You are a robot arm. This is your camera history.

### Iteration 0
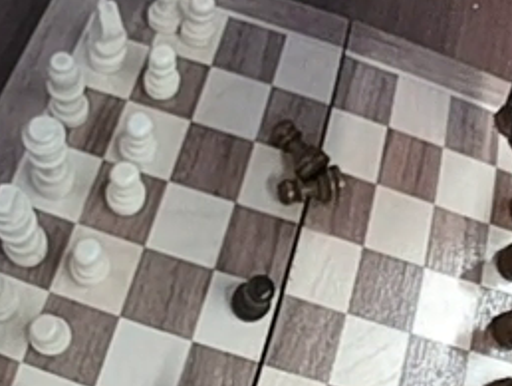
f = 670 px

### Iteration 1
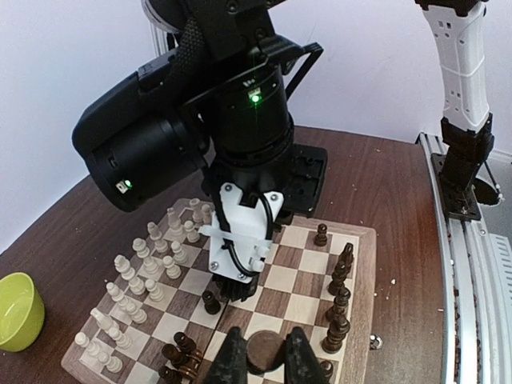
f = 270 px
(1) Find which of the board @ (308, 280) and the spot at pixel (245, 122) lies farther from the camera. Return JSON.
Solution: {"answer": "board @ (308, 280)"}
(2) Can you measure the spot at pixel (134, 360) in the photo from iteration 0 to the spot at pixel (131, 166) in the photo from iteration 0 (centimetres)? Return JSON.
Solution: {"answer_cm": 7.6}
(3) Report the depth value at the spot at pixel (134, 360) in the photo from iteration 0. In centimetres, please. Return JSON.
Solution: {"answer_cm": 25.1}
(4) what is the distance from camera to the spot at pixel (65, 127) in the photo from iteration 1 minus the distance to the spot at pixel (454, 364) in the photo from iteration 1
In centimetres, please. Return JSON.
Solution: {"answer_cm": 28.9}
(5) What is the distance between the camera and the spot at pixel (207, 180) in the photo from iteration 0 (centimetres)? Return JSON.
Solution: {"answer_cm": 28.4}
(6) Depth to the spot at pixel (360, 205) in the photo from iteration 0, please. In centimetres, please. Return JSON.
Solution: {"answer_cm": 29.3}
